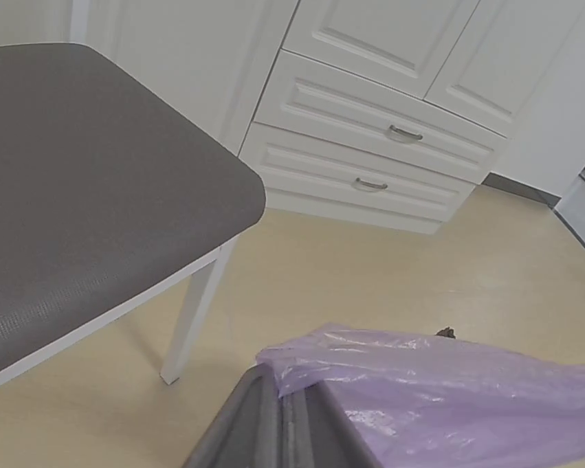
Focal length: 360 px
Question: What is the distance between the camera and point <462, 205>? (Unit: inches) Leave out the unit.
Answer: 63.9

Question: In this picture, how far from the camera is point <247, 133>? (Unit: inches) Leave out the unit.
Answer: 32.4

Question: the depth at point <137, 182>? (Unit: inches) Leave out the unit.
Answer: 10.1

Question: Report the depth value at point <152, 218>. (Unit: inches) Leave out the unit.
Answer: 9.4

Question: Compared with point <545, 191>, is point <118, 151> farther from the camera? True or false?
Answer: False

